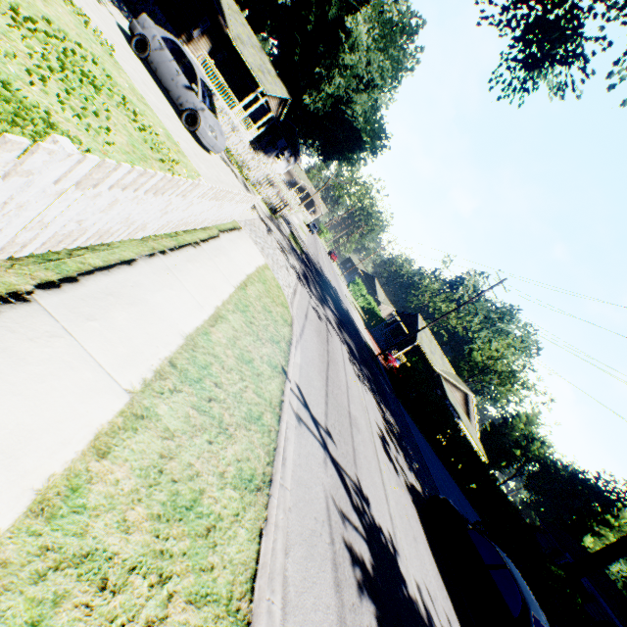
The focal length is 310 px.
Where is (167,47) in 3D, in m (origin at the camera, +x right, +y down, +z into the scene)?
(-5.35, -9.71, 11.45)

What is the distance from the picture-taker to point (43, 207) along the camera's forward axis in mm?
2186

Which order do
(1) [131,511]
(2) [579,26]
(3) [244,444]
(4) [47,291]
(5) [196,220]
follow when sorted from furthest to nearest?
(2) [579,26] → (5) [196,220] → (3) [244,444] → (4) [47,291] → (1) [131,511]

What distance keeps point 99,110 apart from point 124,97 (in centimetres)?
234

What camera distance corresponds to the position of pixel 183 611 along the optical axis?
7.04ft

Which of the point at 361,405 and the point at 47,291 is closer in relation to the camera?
the point at 47,291

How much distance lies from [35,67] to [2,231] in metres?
4.59

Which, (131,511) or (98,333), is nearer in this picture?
(131,511)

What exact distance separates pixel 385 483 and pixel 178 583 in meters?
7.37

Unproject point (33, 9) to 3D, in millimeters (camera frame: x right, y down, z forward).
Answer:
(-5276, -5738, 5914)

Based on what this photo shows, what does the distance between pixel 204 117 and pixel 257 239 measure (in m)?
5.02

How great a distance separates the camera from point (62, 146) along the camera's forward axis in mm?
1832

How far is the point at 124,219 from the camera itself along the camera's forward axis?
136 inches

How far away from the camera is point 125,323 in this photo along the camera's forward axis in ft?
10.6

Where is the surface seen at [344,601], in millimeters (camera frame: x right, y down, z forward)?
(390, 3638, 3967)

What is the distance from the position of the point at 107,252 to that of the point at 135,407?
1.92 m

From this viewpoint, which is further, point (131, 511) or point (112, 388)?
point (112, 388)

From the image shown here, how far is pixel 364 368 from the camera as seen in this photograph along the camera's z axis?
17672 millimetres

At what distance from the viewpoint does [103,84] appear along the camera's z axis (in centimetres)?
683

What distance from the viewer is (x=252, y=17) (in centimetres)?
5391

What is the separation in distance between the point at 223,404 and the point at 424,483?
12.8 m

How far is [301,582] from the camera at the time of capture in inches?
137

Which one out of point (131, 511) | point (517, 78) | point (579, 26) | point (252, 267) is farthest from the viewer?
point (517, 78)
